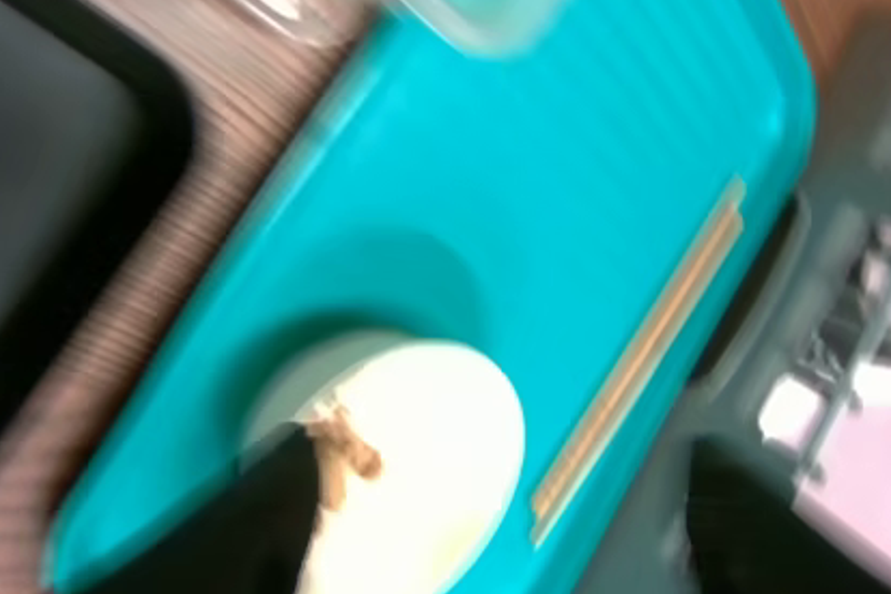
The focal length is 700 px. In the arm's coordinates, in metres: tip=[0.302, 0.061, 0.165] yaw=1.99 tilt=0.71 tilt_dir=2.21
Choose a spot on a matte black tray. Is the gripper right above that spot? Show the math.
Matte black tray: at (1, 115)
Where the gripper would land: (149, 183)
Gap right in the image ≈ -0.036 m
Gap up in the image ≈ 0.026 m
Image right, in the arm's axes = (cos(yaw), sin(yaw)) = (cos(1.99), sin(1.99)) = (-0.407, 0.913)
Image up, in the arm's axes = (-sin(yaw), cos(yaw)) = (-0.913, -0.407)
Move = gap right · image right + gap up · image up = -0.036 · (-0.407, 0.913) + 0.026 · (-0.913, -0.407) = (-0.009, -0.043) m
Target = tip + move = (0.302, 0.061) + (-0.009, -0.043) = (0.293, 0.018) m
Distance to move = √((-0.009)² + (-0.043)²) = 0.044 m
Lined up (within 0.02 m)? 0.044 ≥ 0.02, so no
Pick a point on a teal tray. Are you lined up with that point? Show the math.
Teal tray: at (481, 209)
Where the gripper would land: (149, 183)
Gap right in the image ≈ 0.133 m
Gap up in the image ≈ -0.035 m
Image right, in the arm's axes = (cos(yaw), sin(yaw)) = (cos(1.99), sin(1.99)) = (-0.407, 0.913)
Image up, in the arm's axes = (-sin(yaw), cos(yaw)) = (-0.913, -0.407)
Move = gap right · image right + gap up · image up = 0.133 · (-0.407, 0.913) + (-0.035) · (-0.913, -0.407) = (-0.022, 0.136) m
Target = tip + move = (0.302, 0.061) + (-0.022, 0.136) = (0.280, 0.197) m
Distance to move = √((-0.022)² + 0.136²) = 0.138 m
Lined up (within 0.02 m)? 0.138 ≥ 0.02, so no
